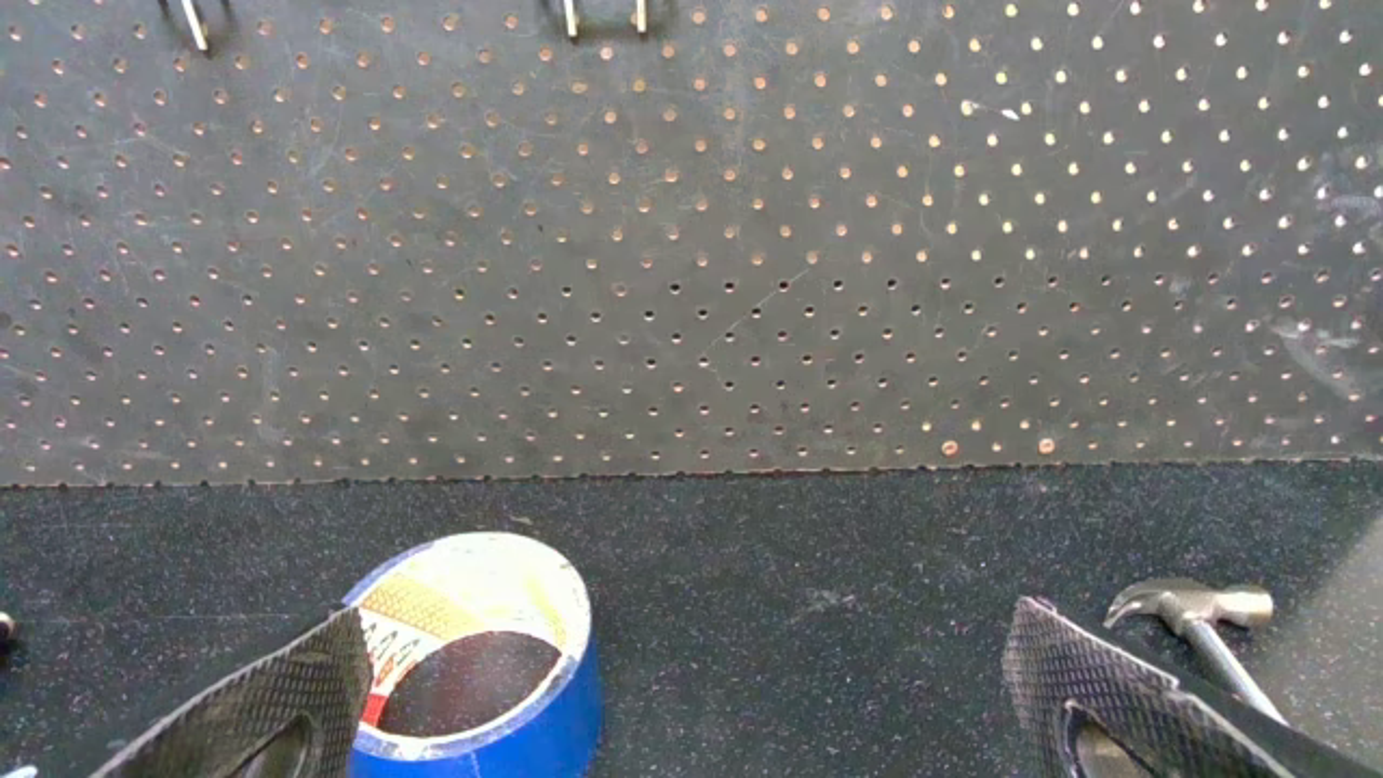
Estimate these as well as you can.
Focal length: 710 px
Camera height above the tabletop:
233 millimetres
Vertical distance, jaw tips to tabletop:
156 millimetres
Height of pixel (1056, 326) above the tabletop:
80 millimetres
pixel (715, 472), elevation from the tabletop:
0 millimetres
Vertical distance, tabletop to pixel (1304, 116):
175 millimetres
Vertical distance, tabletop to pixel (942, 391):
47 millimetres
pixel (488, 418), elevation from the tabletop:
36 millimetres
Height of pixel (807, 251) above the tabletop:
121 millimetres
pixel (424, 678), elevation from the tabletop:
0 millimetres
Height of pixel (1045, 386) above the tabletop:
48 millimetres
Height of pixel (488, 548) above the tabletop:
42 millimetres
